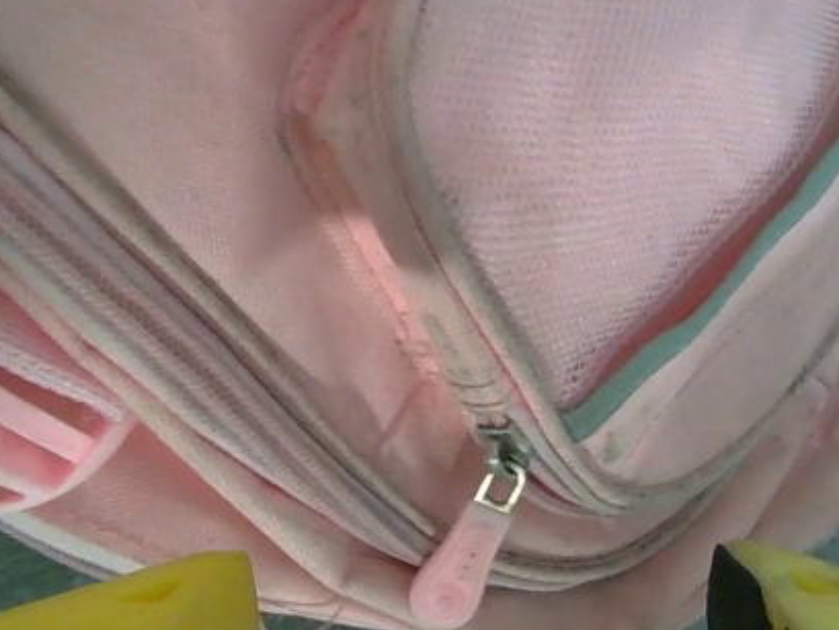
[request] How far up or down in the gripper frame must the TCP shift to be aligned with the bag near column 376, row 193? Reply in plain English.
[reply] The TCP, moving up or down in the tool frame to center on the bag near column 376, row 193, needs to go 3.0 centimetres up.
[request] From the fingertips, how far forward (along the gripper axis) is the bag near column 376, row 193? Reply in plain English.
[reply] In the pointing direction, the distance still to close between the jaws and the bag near column 376, row 193 is 5.3 centimetres.
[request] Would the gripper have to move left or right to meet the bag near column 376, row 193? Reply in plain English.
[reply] From the hand's current position, the bag near column 376, row 193 is to the left.
